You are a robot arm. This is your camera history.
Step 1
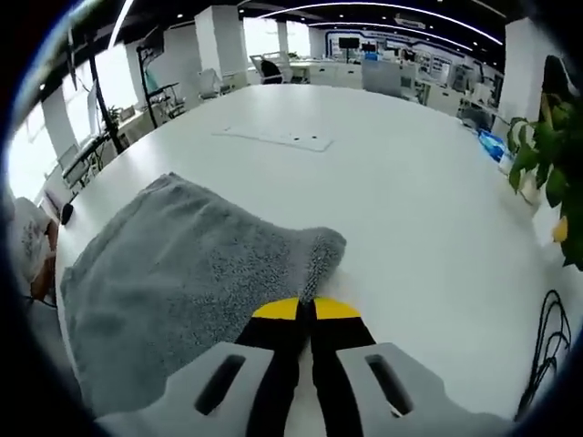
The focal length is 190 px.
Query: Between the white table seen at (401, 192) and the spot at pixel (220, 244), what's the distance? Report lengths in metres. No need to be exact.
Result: about 0.22 m
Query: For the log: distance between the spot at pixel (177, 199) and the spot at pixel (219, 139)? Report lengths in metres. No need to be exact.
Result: about 0.22 m
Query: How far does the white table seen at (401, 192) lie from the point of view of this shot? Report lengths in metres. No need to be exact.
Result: about 0.23 m
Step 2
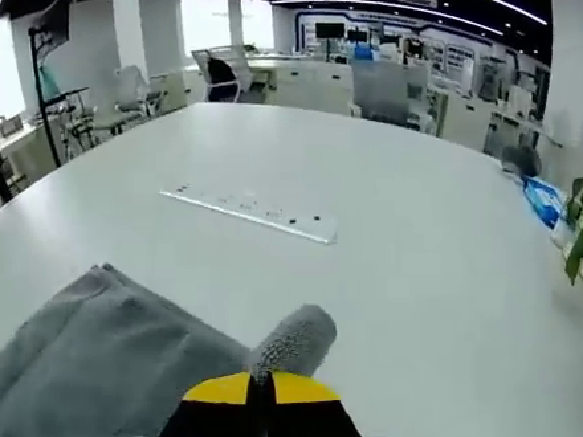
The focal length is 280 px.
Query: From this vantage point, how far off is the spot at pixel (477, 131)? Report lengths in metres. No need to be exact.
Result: about 1.91 m
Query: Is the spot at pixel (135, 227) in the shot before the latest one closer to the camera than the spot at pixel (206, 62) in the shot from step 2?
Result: yes
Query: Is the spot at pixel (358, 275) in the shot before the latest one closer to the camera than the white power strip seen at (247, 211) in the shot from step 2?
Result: yes
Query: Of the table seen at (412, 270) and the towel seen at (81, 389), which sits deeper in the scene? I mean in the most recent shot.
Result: the table
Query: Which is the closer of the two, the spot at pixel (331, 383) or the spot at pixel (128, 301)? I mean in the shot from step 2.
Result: the spot at pixel (331, 383)
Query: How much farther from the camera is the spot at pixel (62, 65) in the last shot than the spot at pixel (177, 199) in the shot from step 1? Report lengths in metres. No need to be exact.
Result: 2.41 m
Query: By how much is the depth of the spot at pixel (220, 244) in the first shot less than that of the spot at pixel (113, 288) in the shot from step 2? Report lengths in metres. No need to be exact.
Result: 0.09 m
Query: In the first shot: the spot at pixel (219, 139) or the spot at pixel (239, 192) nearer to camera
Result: the spot at pixel (239, 192)
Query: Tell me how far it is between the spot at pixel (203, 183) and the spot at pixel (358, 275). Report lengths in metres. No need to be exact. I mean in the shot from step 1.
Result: about 0.25 m
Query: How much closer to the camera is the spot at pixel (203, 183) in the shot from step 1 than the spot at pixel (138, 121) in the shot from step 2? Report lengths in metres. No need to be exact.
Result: 2.54 m
